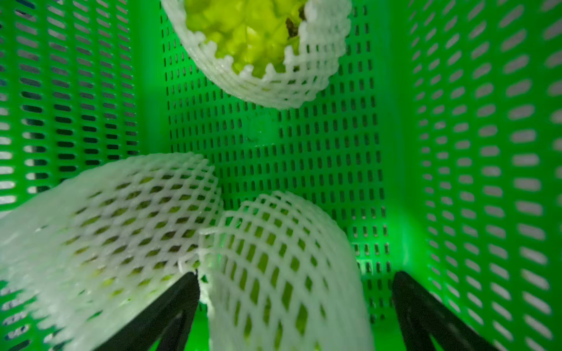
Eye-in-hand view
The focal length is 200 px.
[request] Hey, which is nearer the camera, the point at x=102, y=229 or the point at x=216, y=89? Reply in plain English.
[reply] Between the point at x=102, y=229 and the point at x=216, y=89, the one more in the foreground is the point at x=102, y=229.
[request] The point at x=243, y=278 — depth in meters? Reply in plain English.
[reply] The scene depth at the point at x=243, y=278 is 0.088 m.
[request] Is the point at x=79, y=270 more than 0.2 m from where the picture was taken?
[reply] No.
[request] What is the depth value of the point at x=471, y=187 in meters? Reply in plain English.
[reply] The scene depth at the point at x=471, y=187 is 0.089 m.
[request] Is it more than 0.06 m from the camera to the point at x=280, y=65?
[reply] Yes.
